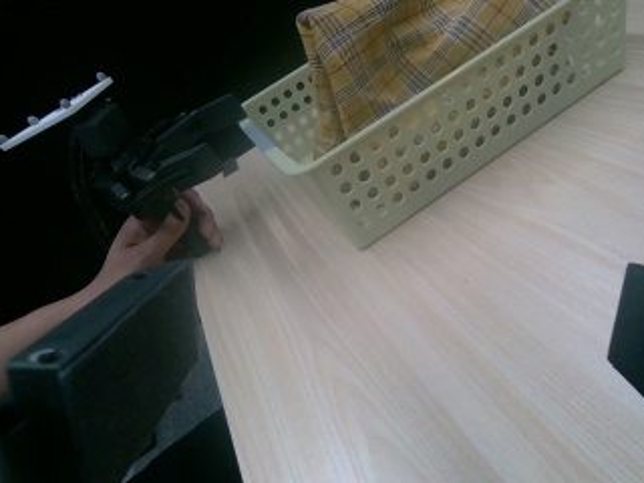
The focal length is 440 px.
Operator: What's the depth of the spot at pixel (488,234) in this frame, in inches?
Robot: About 10.8 inches.
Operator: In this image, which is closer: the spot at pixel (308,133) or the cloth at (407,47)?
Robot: The cloth at (407,47), it seems.
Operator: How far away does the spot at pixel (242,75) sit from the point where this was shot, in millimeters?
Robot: I'd say 1079 millimeters.
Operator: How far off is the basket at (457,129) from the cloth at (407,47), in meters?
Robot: It comes to 0.074 meters.
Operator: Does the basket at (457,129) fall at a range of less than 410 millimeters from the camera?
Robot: Yes.
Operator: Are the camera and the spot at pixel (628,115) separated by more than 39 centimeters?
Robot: No.
